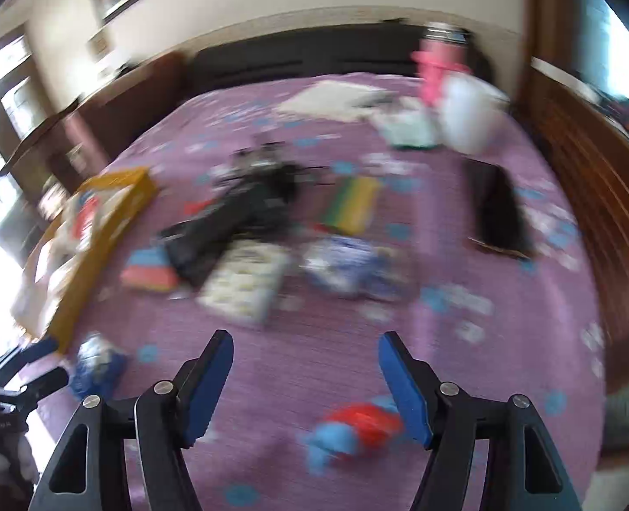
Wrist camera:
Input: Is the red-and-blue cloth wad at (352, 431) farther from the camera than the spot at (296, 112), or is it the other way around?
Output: The spot at (296, 112)
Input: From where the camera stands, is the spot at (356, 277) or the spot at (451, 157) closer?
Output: The spot at (356, 277)
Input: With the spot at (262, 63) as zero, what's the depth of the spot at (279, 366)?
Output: About -1.090m
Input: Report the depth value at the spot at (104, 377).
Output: About 0.167m
